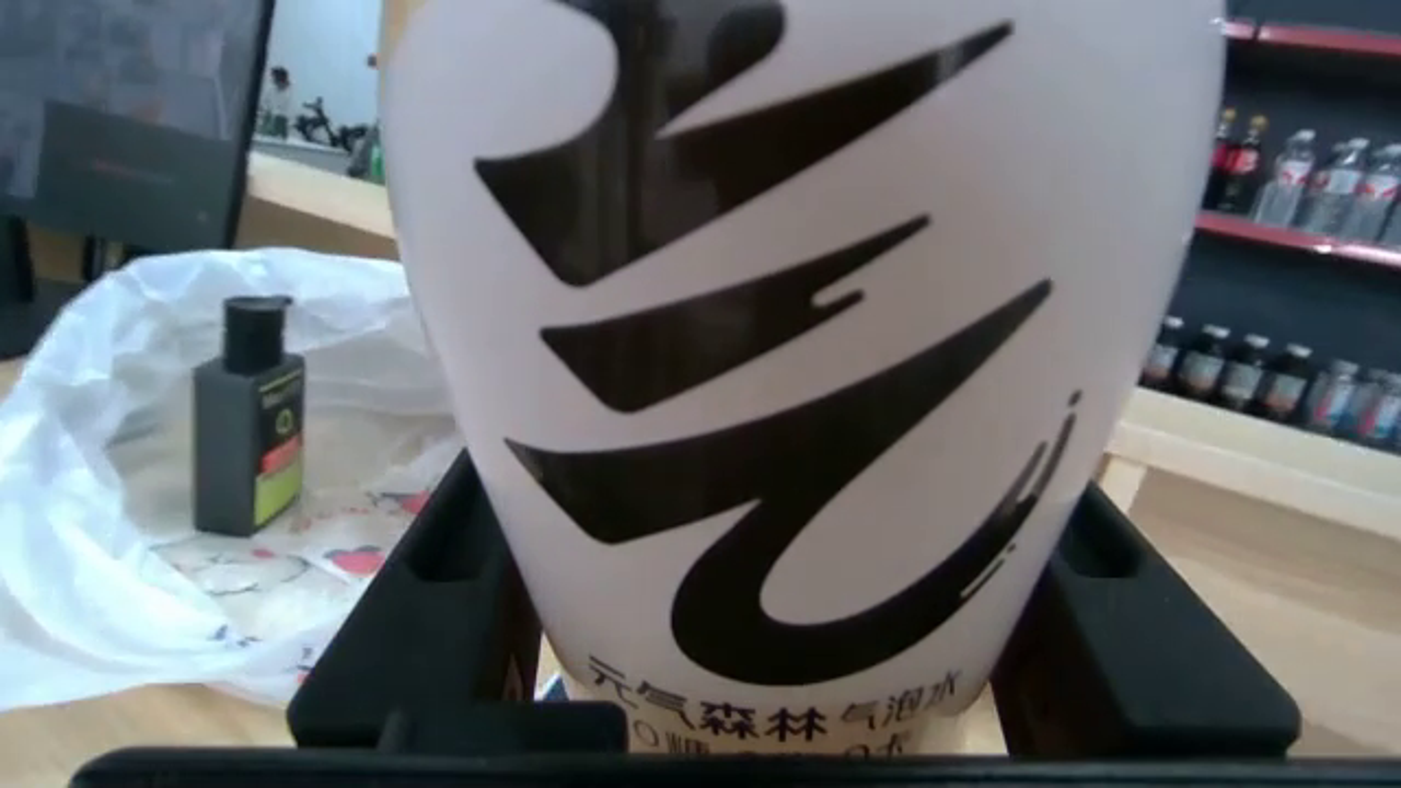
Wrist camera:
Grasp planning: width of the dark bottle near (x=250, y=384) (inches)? About 2.4 inches.
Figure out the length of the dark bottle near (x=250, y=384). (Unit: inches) About 5.6 inches.
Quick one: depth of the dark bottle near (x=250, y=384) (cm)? About 41.2 centimeters.
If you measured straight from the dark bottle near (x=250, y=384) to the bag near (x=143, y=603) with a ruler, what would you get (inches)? About 5.1 inches.
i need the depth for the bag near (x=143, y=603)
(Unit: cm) About 33.4 centimeters.
